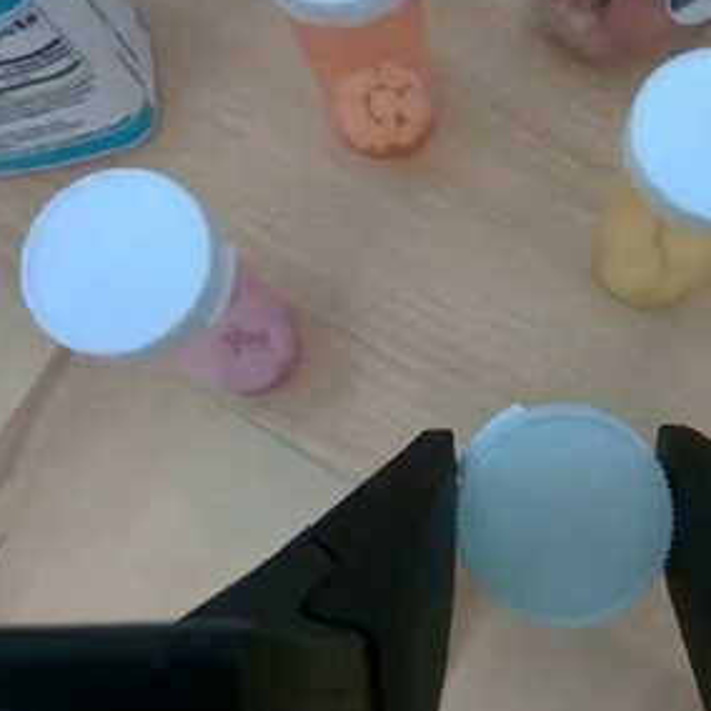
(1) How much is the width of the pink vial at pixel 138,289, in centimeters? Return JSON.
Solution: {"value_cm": 2.2}
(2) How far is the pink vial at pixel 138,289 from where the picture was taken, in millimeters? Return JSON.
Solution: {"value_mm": 107}
